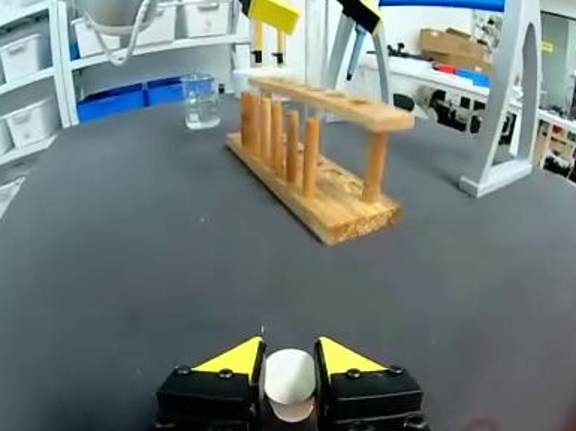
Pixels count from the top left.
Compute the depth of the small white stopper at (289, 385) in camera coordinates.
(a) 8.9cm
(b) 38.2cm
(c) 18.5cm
a
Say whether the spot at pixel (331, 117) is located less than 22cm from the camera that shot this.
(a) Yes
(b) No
b
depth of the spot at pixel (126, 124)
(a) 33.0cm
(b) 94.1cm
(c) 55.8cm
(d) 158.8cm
c
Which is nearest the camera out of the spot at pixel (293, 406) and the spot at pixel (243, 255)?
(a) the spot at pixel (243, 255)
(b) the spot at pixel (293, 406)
b
